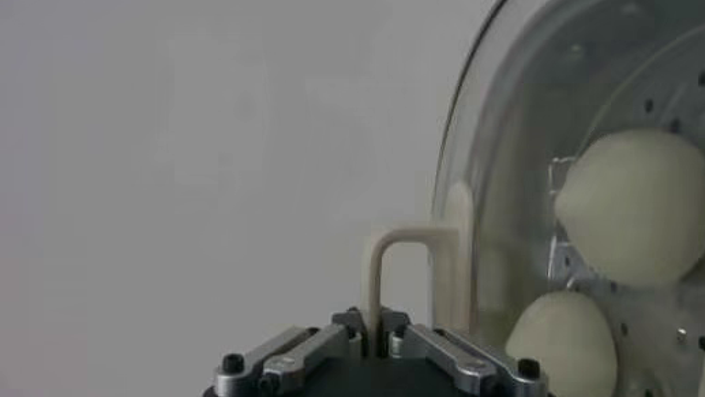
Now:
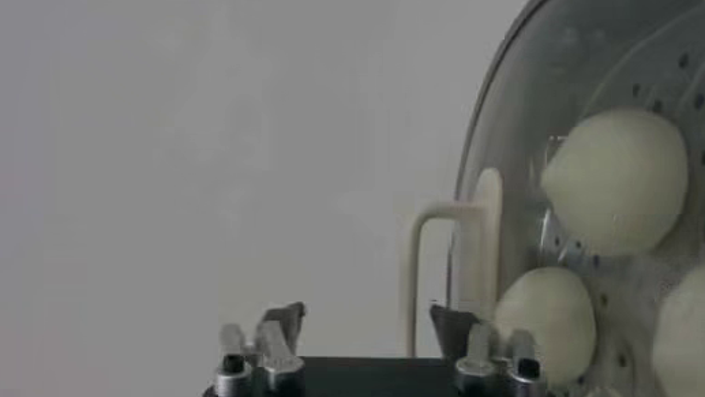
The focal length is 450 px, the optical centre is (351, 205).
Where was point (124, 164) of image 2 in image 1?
[109, 186]
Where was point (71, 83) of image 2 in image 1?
[49, 104]
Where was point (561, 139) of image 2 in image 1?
[566, 161]
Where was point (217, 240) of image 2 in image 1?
[210, 261]
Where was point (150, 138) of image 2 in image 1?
[135, 158]
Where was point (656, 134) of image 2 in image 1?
[680, 158]
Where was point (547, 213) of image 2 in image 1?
[555, 236]
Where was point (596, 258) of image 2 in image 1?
[613, 283]
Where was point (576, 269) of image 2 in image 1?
[591, 293]
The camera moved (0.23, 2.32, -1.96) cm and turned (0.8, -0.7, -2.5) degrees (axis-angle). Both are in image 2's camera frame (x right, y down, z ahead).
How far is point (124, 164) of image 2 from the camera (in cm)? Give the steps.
Match in image 1: (109, 186)
Lens distortion: small
With the camera's turn undone = (109, 186) rotated by (-0.8, 0.7, 2.5) degrees = (117, 182)
Parallax in y = 182 − 164 = 18 px
Pixels from centre = 182 − 205 = -23 px
Depth = (focal length × move down − pixels from centre × move ahead) / parallax = (450 × 2.32 − (-23) × (-1.96)) / 18 = (1044 − 45.08) / 18 = 998.92 / 18 = 55.5 cm
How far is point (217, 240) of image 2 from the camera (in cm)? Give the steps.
Match in image 1: (210, 261)
Lens distortion: small
With the camera's turn undone = (210, 261) rotated by (-0.8, 0.7, 2.5) degrees = (213, 261)
Parallax in y = 261 − 240 = 21 px
Pixels from centre = 261 − 205 = 56 px
Depth = (focal length × move down − pixels from centre × move ahead) / parallax = (450 × 2.32 − 56 × (-1.96)) / 21 = (1044 − (-109.76)) / 21 = 1153.76 / 21 = 54.9 cm
